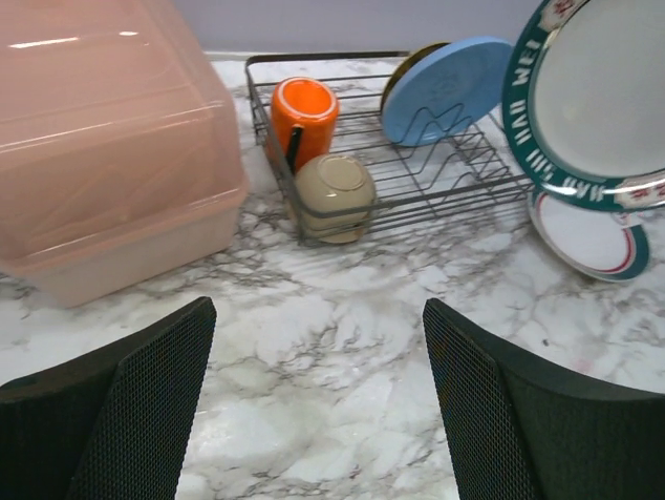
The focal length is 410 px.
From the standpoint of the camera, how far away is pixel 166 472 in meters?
0.108

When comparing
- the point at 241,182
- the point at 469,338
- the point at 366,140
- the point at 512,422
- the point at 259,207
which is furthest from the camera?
the point at 366,140

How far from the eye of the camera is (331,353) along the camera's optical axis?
0.445 meters

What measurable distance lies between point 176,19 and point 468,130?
50.6cm

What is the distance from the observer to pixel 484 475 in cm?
8.9

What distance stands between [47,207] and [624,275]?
26.99 inches

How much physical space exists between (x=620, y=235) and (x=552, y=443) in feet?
2.318

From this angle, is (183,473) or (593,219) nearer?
(183,473)

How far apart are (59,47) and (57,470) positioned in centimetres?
34.4

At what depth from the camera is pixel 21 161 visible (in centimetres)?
26.6

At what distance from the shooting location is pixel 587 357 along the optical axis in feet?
1.673

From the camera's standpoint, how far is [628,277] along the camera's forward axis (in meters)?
0.567

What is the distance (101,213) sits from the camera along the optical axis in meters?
0.325

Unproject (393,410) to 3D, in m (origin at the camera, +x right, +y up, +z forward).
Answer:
(0.064, -0.167, 0.426)

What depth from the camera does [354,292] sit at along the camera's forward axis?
49.1cm

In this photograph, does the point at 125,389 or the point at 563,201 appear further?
the point at 563,201

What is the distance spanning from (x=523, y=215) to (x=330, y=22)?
0.453 meters

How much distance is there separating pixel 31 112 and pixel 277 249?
0.279 metres

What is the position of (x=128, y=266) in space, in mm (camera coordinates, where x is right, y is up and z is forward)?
(-197, -16, 396)

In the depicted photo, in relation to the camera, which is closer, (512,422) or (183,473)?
(512,422)

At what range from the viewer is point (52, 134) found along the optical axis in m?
0.271

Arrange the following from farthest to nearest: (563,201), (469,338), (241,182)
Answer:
1. (241,182)
2. (563,201)
3. (469,338)

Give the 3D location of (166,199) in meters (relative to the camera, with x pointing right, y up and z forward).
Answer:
(-0.142, 0.043, 0.352)
